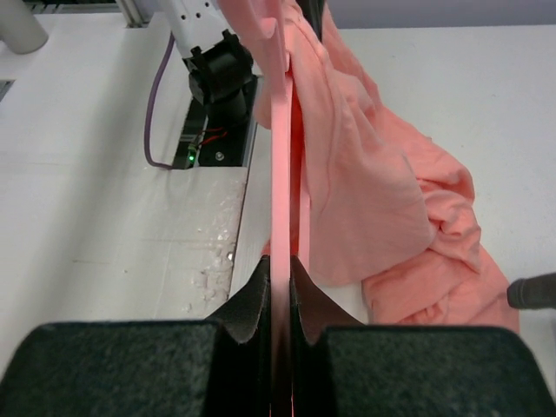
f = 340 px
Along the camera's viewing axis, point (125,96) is 62 centimeters out.
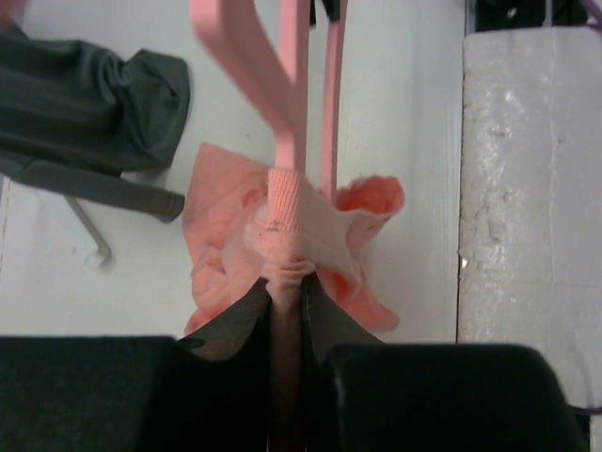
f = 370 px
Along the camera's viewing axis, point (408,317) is 42 centimeters out.
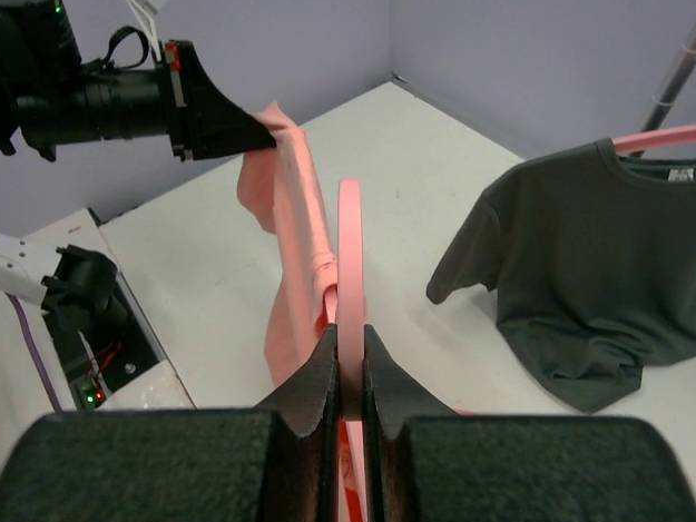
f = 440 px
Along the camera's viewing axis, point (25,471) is 3 centimeters out.
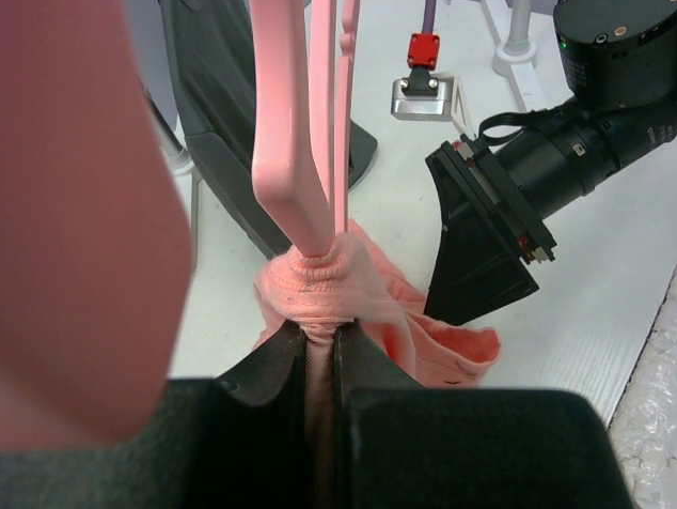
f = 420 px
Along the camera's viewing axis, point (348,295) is 12 centimeters out.
